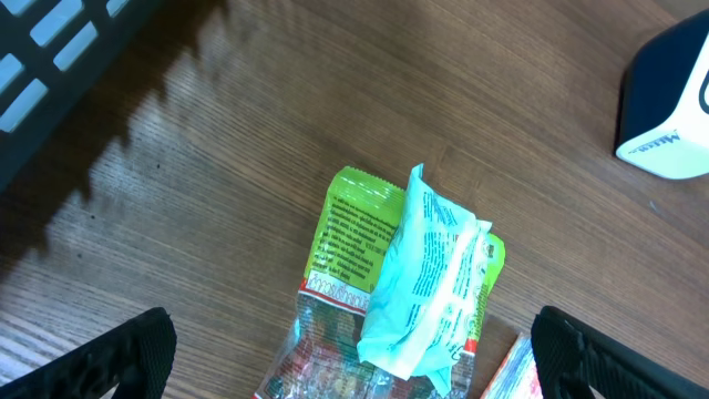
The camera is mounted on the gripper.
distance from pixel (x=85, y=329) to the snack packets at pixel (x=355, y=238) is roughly 15.8 cm
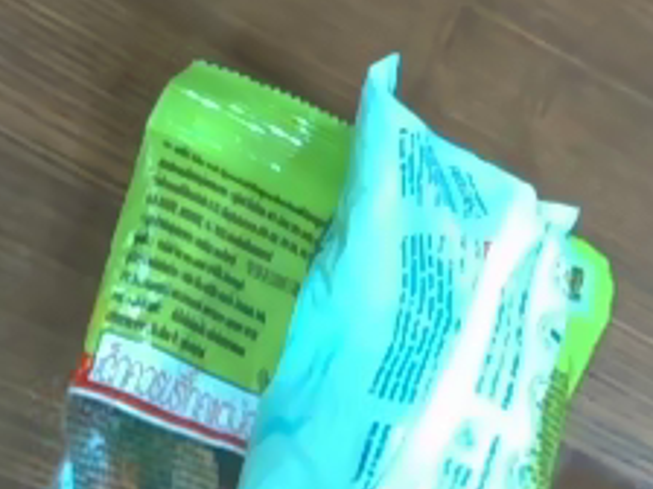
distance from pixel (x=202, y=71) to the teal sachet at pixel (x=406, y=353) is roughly 8.7 cm
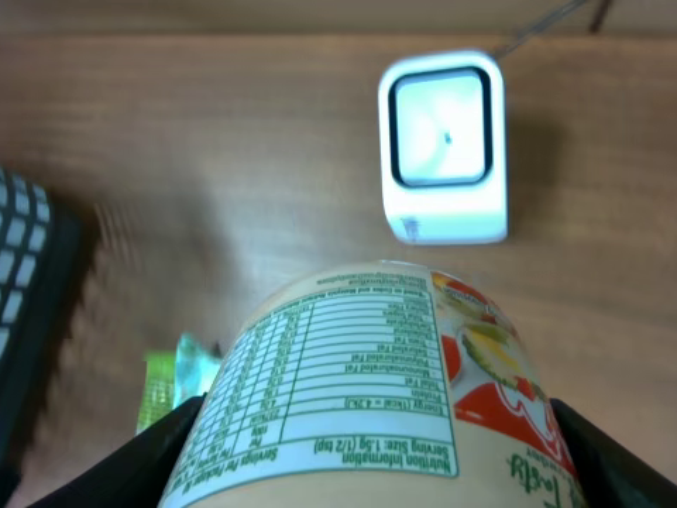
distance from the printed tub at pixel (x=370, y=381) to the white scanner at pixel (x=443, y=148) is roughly 27.7 cm
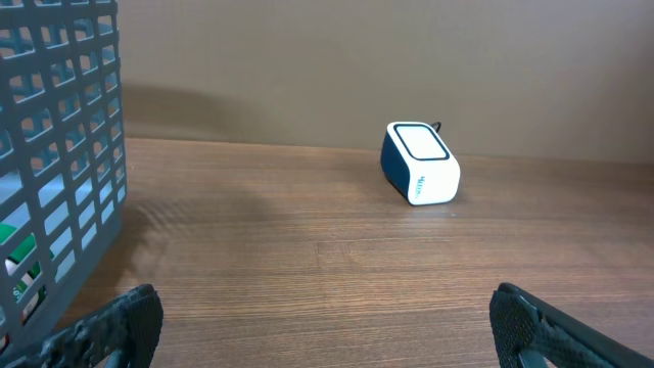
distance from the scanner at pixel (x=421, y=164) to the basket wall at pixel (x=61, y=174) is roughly 40.3 cm
